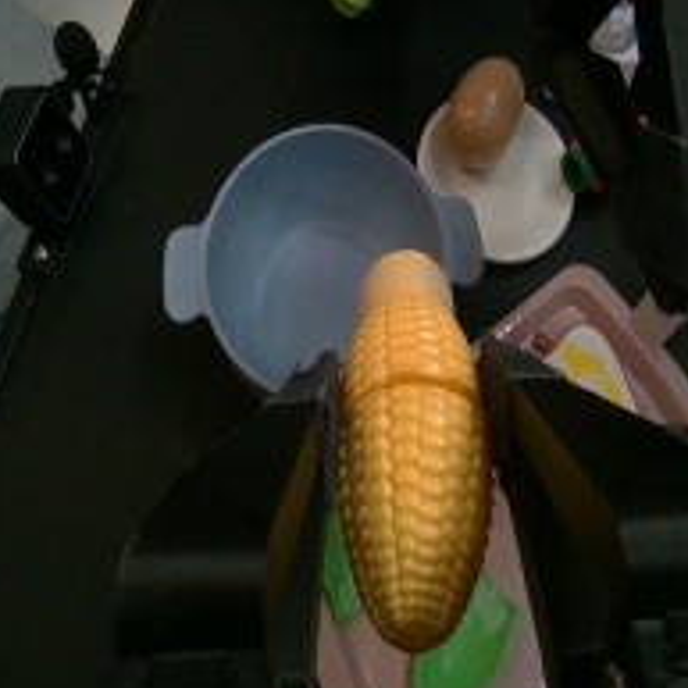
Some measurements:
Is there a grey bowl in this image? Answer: Yes.
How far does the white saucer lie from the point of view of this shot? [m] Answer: Approx. 0.336 m.
